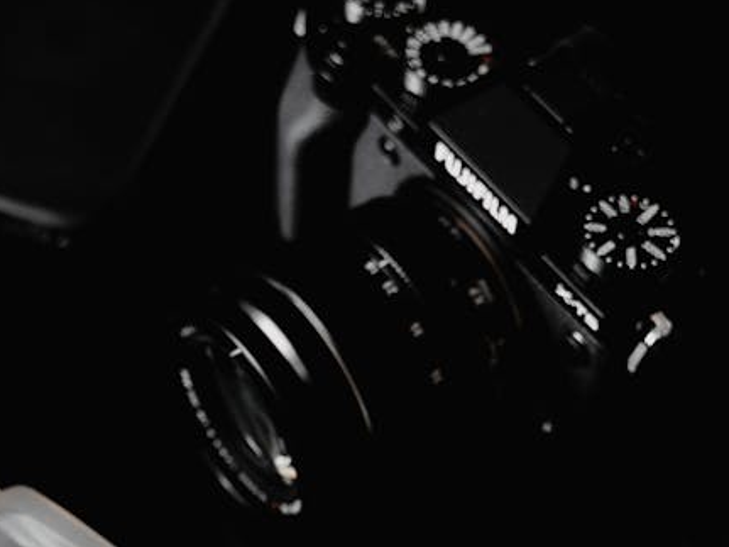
Q: i need the depth for the camera lens located at 347,354
Give it in mm.
A: 471 mm.
Q: i need the depth for the camera dial located at 628,234
Give it in mm.
A: 450 mm.
Q: i need the depth for the mirrorless camera located at 432,251
Give it in mm.
A: 484 mm.
